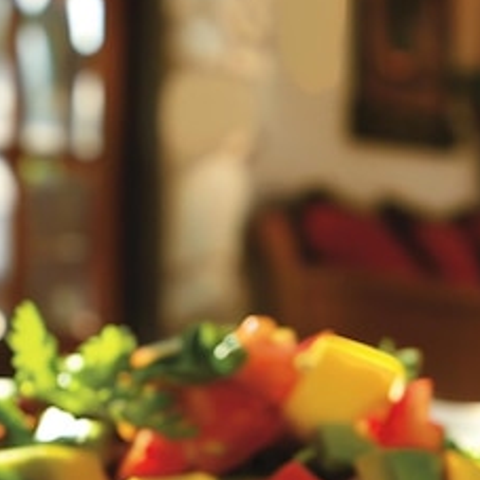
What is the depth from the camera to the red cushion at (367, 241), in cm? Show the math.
Opposite edges: (302, 242), (414, 259)
Real span across the view ≈ 11.4 cm
Span in pixels = sqrt((414 - 302)^2 + (259 - 242)^2) = 113 px
Focal length ≈ 1540 px
Depth = focal length * real span / span in pixels = 1540 * 11.4 / 113 = 155.4 cm
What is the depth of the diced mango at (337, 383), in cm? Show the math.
Opposite edges: (295, 383), (406, 383)
Real span across the view ≈ 3.0 cm
Span in pixels = 406 - 295 = 111 px
Depth = focal length * real span / span in pixels = 1540 * 3.0 / 111 = 41.6 cm
